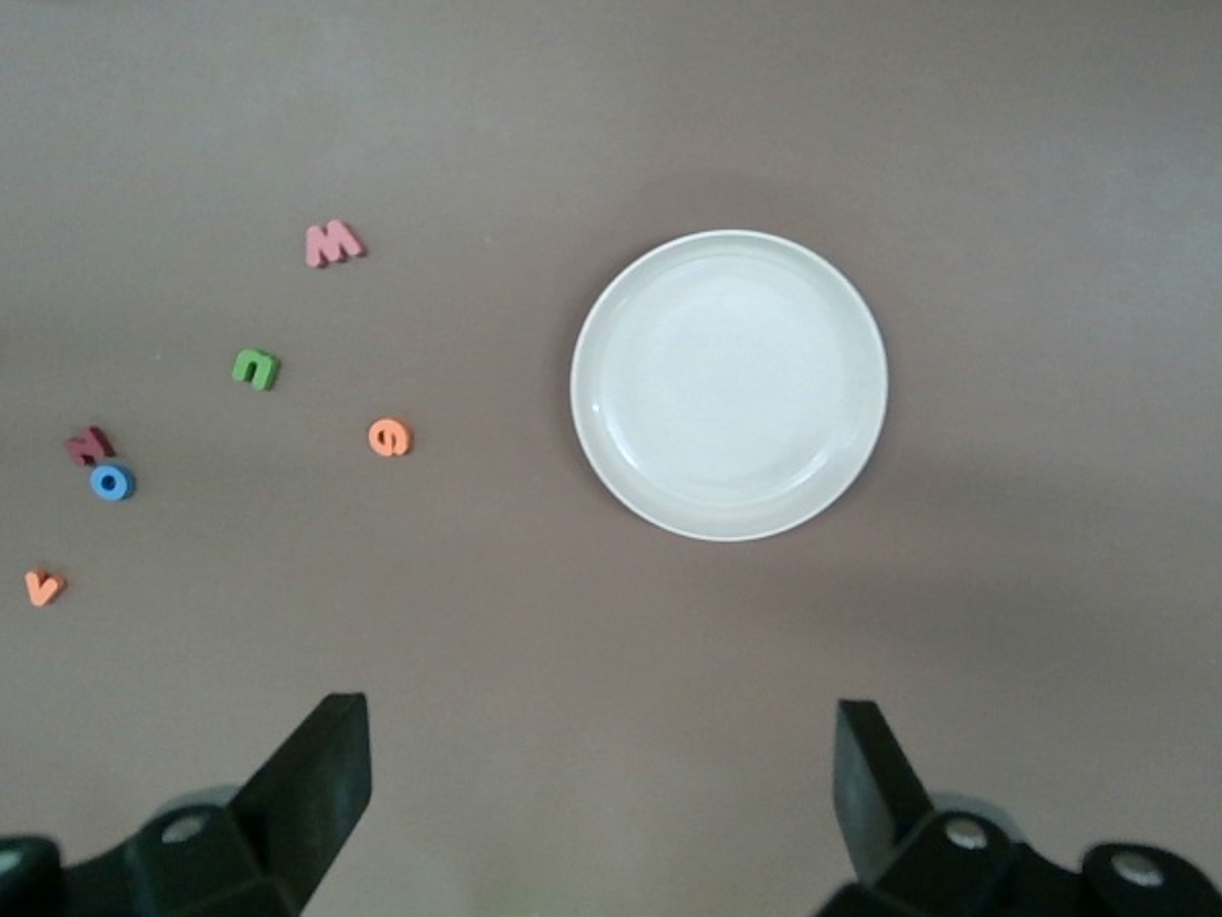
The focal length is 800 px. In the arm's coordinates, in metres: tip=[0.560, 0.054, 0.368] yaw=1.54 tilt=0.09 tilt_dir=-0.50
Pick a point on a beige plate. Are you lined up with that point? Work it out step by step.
Beige plate: pixel (728, 386)
Where the gripper would land: (661, 411)
Offset right in the picture ≈ 0.045 m
Offset up in the picture ≈ 0.016 m
Picture right, in the arm's axes = (cos(yaw), sin(yaw)) = (cos(1.54), sin(1.54)) = (0.031, 1.000)
Picture up, in the arm's axes = (-sin(yaw), cos(yaw)) = (-1.000, 0.031)
Move = offset right * picture right + offset up * picture up = 0.045 * (0.031, 1.000) + 0.016 * (-1.000, 0.031) = (-0.015, 0.045) m
Goal = tip + move = (0.560, 0.054) + (-0.015, 0.045) = (0.545, 0.099) m
Length of the move = sqrt((-0.015)^2 + 0.045^2) = 0.047 m
Lined up (within 0.02 m)? 0.047 >= 0.02, so no
